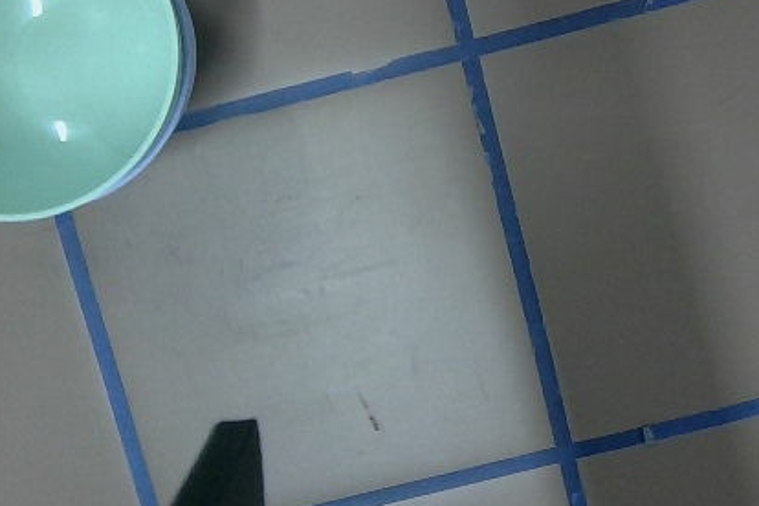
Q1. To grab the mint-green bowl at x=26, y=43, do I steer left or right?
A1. left

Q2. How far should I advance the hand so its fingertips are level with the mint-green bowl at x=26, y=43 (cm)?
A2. about 29.8 cm

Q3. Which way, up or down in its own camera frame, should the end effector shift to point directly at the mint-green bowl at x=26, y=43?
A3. up

